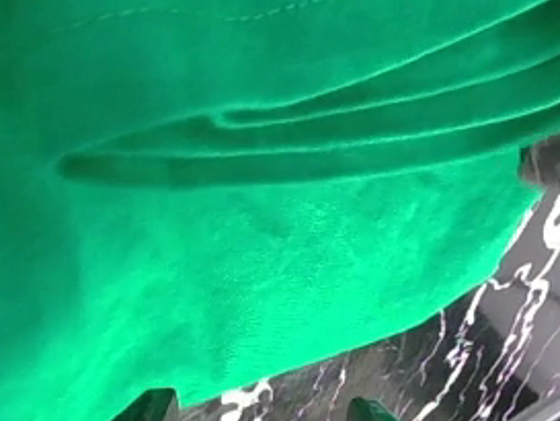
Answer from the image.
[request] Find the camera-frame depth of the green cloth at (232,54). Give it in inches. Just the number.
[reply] 4.8
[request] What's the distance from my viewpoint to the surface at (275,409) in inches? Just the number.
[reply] 11.4
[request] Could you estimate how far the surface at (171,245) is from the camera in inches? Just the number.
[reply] 6.5
